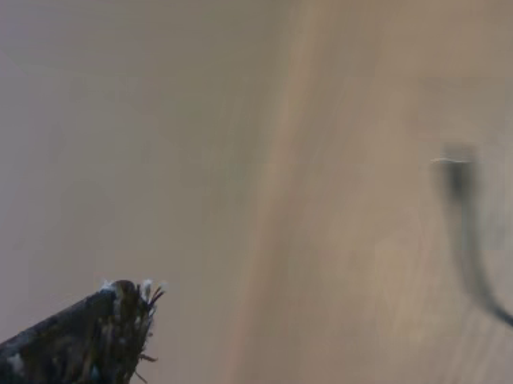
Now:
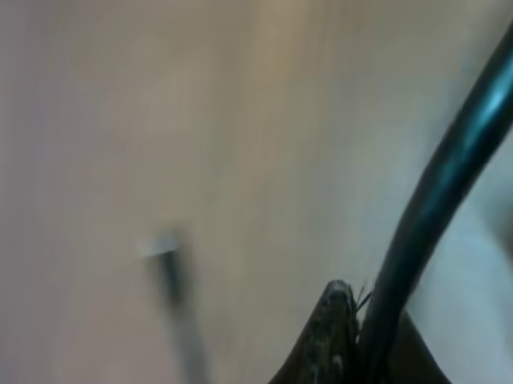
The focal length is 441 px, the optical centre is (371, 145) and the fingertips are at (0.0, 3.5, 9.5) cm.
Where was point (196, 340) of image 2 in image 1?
[473, 229]
